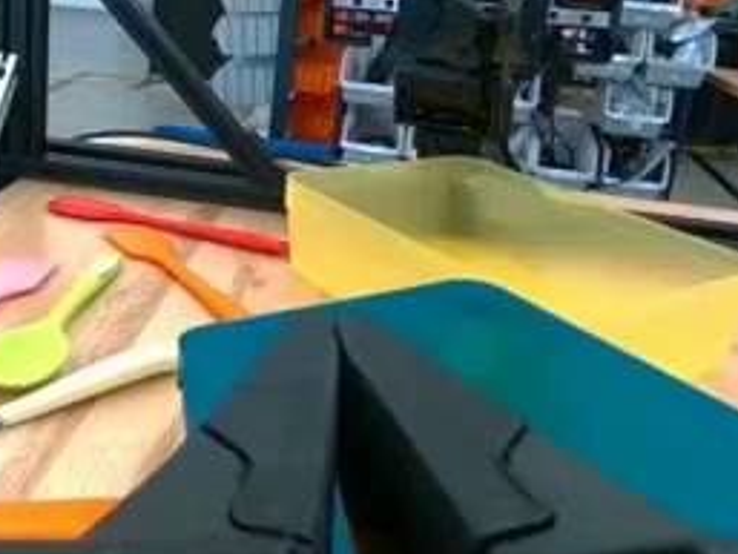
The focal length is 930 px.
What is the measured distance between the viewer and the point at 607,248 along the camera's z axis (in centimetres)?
67.2

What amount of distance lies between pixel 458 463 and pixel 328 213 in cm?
53.5

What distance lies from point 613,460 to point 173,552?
0.433 meters

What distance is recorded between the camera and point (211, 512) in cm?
6.1

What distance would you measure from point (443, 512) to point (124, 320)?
50.9cm

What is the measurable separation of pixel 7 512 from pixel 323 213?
0.296 metres

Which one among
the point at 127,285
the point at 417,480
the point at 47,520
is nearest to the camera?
the point at 417,480

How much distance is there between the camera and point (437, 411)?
0.081 meters

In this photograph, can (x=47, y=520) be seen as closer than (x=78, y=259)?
Yes

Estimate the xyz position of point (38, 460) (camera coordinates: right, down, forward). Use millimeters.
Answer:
(-151, 84, 415)

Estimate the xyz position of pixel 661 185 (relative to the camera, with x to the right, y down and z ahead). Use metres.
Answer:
(0.704, -0.231, 2.377)

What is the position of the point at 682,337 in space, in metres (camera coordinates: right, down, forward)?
(0.175, 0.033, 0.563)

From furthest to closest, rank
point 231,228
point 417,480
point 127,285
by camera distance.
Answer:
point 231,228 → point 127,285 → point 417,480

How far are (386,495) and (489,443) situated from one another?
0.045 feet

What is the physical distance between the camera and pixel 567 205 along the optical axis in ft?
2.292

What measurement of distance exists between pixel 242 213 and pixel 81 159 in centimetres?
15.9

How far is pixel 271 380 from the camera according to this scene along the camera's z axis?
85 millimetres

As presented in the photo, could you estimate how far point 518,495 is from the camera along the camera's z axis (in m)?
0.067

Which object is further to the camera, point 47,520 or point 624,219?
point 624,219

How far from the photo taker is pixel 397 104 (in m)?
0.743

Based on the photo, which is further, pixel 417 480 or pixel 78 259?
pixel 78 259

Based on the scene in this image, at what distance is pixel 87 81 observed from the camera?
406.2 cm

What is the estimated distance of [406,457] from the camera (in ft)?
0.250
